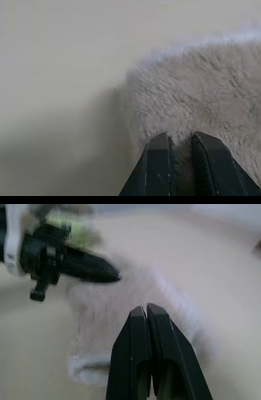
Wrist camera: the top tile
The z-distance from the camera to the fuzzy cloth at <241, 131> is 0.098 metres.
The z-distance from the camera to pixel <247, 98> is 0.104 metres.
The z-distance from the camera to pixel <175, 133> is 0.097 metres.
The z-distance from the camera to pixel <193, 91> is 0.108 metres.
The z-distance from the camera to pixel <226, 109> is 0.103 metres.
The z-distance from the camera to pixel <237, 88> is 0.107 metres.
